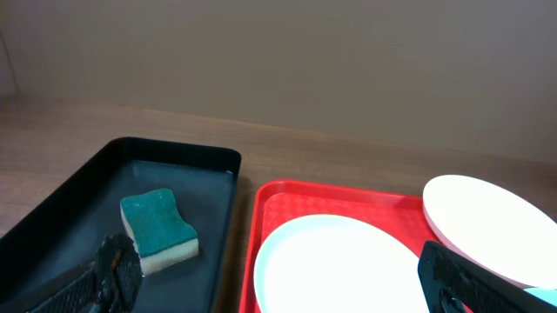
The axial distance from the jaws to the tray near x=50, y=243 is 0.14 m.
The axial distance from the jaws to the sponge is 0.14 m.
Centering the tool tip on the sponge calls for a sideways translation of 0.11 m to the left.
The side of the gripper that the tray near x=50, y=243 is on is the left.
